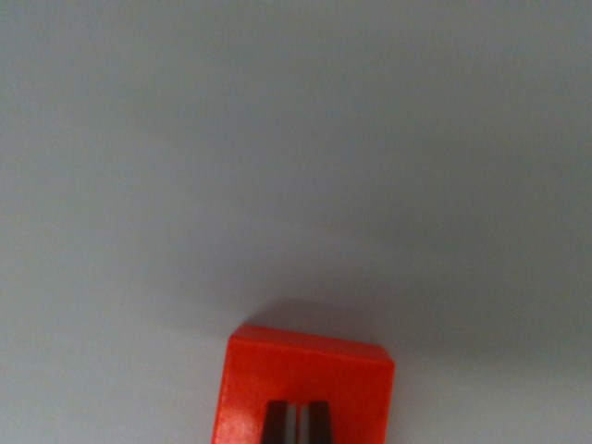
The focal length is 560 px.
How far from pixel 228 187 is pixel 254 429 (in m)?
0.07

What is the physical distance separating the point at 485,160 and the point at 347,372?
0.07 m

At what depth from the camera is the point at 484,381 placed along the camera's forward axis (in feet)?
0.54

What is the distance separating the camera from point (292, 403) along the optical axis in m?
0.14

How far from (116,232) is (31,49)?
6.0 centimetres

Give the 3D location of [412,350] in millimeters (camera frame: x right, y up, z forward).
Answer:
(33, -35, 165)

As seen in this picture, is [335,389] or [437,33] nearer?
[335,389]

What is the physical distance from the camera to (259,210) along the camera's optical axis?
167mm

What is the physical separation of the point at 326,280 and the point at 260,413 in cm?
4.2

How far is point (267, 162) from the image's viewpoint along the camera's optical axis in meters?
0.17

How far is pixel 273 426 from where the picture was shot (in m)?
0.13

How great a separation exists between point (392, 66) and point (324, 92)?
0.84 inches

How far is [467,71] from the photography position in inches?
6.52

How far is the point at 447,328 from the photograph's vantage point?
0.540ft

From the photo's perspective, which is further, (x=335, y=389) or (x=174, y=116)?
(x=174, y=116)

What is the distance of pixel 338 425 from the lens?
14.4cm

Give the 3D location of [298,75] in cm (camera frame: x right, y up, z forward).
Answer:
(0.0, 4.5, 16.7)

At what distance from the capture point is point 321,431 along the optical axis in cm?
12.6

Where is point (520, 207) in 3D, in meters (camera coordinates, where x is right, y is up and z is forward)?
(0.064, 0.006, 0.165)

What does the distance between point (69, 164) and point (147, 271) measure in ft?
0.13
